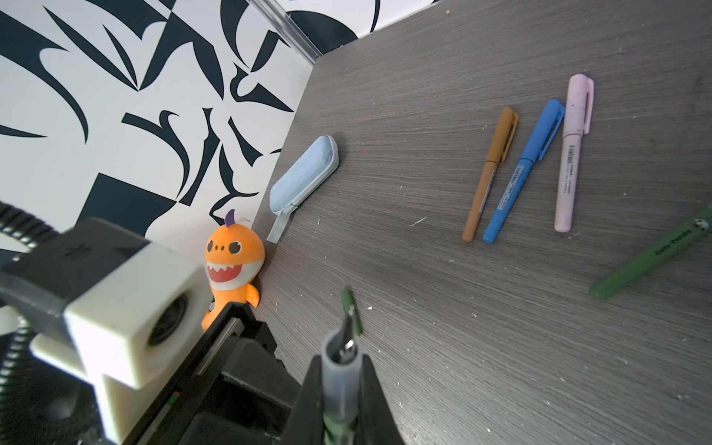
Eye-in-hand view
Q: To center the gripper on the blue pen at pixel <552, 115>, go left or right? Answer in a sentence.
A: To center on the blue pen at pixel <552, 115>, the arm must translate right.
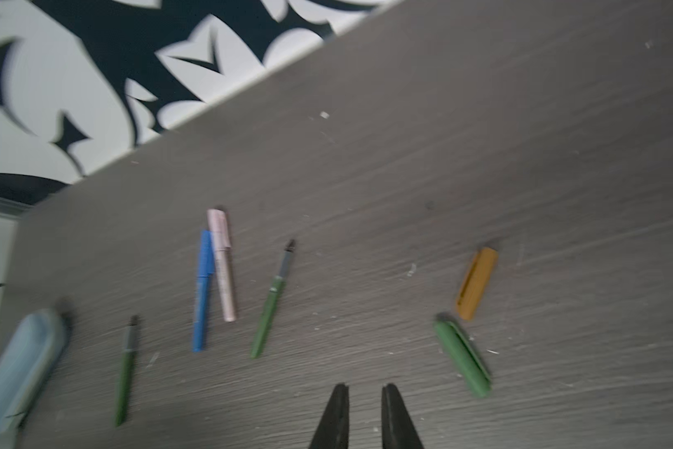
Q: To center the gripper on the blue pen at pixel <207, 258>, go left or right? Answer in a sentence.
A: To center on the blue pen at pixel <207, 258>, the arm must translate left.
